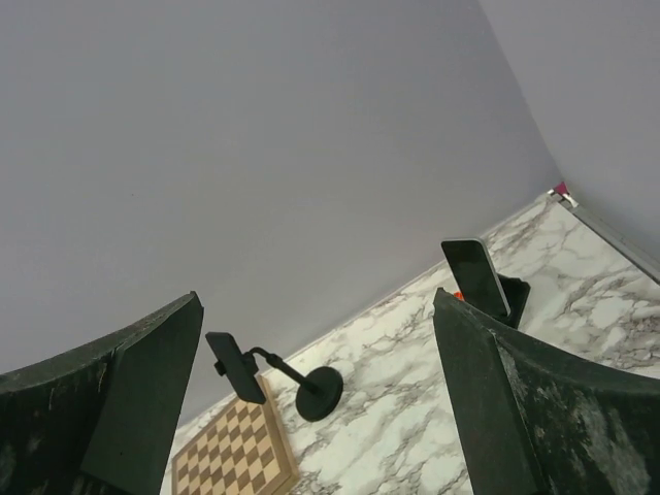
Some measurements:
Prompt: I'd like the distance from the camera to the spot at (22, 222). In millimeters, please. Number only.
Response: 706

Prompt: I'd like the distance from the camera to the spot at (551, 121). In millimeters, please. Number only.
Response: 640

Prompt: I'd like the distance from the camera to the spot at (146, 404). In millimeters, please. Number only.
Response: 106

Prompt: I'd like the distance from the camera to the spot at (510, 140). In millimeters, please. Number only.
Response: 720

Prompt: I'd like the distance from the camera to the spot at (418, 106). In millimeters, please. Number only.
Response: 670

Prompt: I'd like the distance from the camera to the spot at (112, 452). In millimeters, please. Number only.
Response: 89

